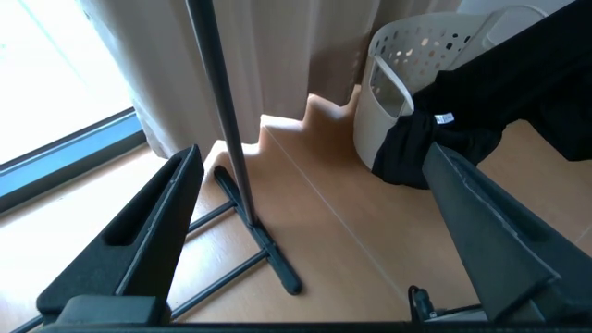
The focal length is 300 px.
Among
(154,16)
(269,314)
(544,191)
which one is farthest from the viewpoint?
(544,191)

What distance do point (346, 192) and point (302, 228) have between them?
0.564ft

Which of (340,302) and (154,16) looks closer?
(154,16)

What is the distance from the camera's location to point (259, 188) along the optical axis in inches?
34.92

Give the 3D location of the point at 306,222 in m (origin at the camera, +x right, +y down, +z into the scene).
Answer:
(0.038, 0.155, 0.837)

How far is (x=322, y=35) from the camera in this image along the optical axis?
82.0cm

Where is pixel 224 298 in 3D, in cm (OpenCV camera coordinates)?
(-16.7, 32.1, 73.0)

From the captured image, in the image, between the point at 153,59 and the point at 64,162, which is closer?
the point at 153,59

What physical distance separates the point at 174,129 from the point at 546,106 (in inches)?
30.58

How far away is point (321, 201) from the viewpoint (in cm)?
87.3

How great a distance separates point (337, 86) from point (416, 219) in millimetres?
472

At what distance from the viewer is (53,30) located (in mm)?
786

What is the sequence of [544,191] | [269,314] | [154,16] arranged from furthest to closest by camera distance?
[544,191] → [269,314] → [154,16]

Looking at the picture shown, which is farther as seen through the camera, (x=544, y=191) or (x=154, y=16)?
(x=544, y=191)

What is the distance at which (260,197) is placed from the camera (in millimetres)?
872

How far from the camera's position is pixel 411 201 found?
0.883 metres

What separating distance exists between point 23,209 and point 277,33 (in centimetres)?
85.1

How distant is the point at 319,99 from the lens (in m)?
1.067

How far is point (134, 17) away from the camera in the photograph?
479mm

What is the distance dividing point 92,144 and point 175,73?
44.3cm

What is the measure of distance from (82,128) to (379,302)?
0.981 metres

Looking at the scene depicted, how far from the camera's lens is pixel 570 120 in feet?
1.900

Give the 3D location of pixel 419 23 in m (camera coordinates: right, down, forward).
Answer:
(0.343, -0.387, 0.815)
